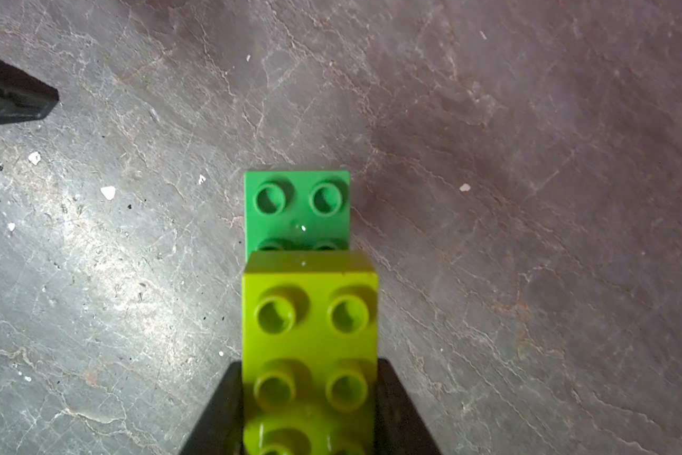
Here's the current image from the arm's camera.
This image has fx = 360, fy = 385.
The green toy block at (309, 293): offset from the fingertips, in the hand frame in inches?
0.0 inches right, 1.2 inches up, 0.0 inches back

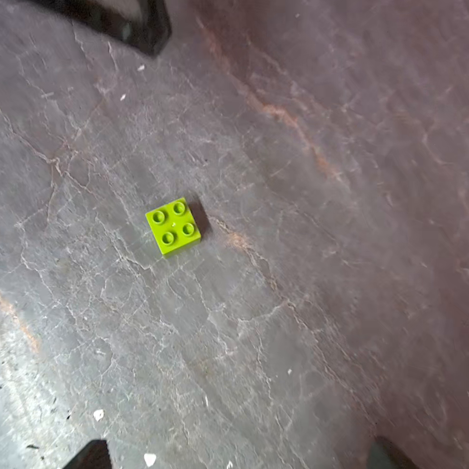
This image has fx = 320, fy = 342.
The green toy block at (173, 228): offset from the fingertips, in the hand frame in inches?
1.9 inches left, 0.5 inches up, 6.6 inches forward

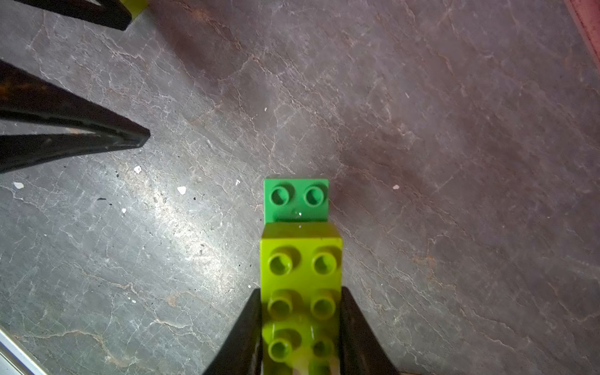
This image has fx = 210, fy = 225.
The green toy block at (297, 198): offset from the fingertips, in the hand frame in inches?
0.0 inches left, 1.5 inches up, 0.9 inches forward

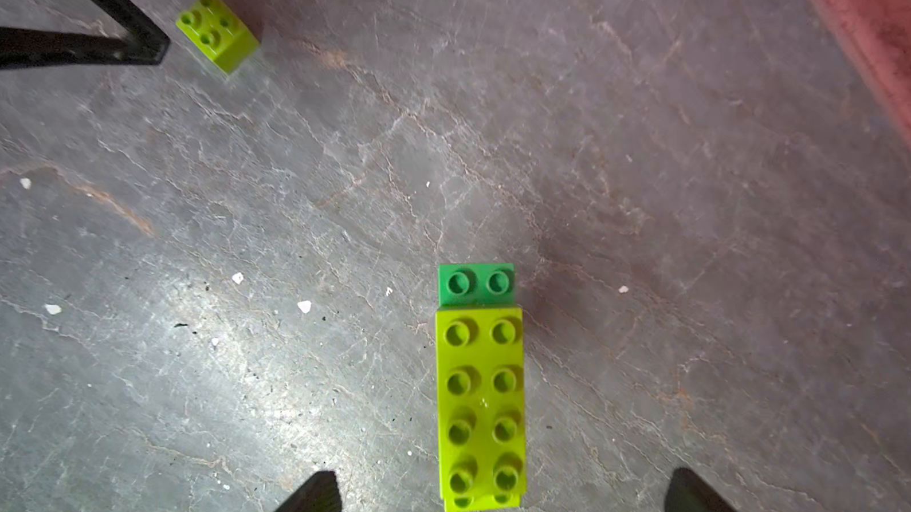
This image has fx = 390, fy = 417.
The green toy block at (207, 22): offset from the fingertips, in the hand frame in inches?
7.6 inches left, 4.5 inches up, 9.1 inches forward

